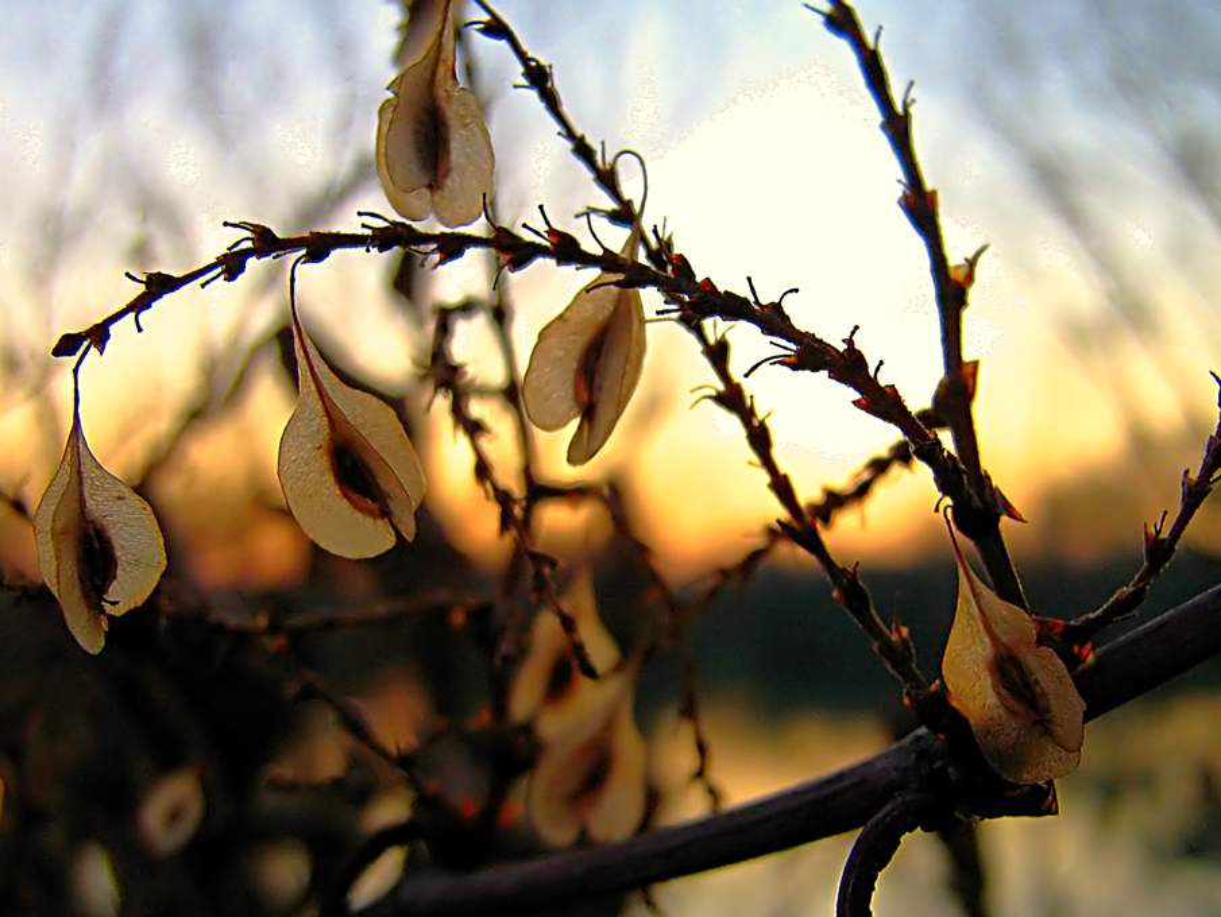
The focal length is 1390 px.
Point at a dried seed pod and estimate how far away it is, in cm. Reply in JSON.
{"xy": [1009, 685], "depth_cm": 13.5}
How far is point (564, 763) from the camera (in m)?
0.201
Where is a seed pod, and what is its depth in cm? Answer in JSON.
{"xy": [347, 461], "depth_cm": 14.1}
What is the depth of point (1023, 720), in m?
0.134
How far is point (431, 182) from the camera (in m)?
0.150
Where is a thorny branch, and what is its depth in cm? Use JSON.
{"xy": [498, 492], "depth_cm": 19.7}
